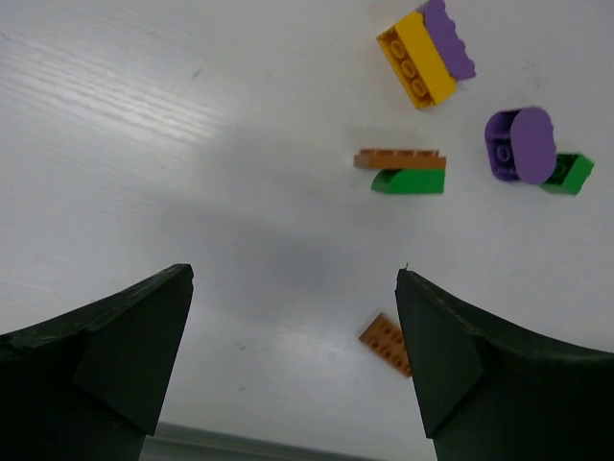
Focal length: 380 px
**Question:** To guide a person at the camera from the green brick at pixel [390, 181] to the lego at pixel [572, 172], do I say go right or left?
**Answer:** Right.

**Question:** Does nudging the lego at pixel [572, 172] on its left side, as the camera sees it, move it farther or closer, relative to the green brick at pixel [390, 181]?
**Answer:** Farther.

